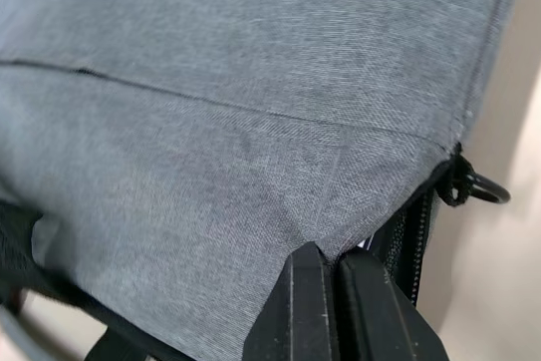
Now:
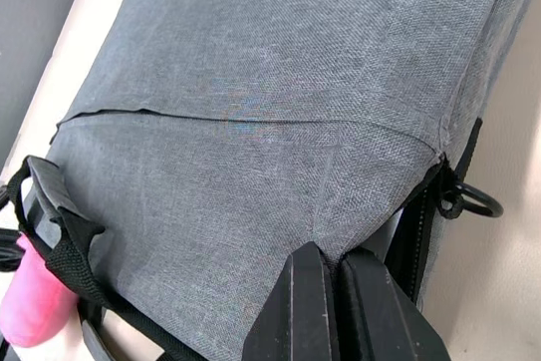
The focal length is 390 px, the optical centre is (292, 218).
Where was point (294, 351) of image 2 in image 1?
on the gripper
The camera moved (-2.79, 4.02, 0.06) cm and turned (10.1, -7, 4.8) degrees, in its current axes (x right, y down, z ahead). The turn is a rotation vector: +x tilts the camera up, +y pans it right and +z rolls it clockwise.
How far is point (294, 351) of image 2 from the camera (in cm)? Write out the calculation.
Same point in image 1: it moves with the camera, so can't triangulate
Depth by eye ~ 6.0 cm
